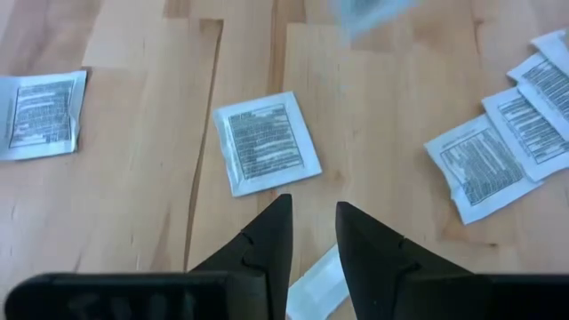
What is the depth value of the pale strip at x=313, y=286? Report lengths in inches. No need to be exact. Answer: 6 inches.
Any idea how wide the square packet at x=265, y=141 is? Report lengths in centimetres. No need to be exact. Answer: 5 centimetres.
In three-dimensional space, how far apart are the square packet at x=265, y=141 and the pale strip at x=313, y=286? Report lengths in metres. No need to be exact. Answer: 0.08 metres.
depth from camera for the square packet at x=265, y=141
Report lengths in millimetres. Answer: 168 millimetres.
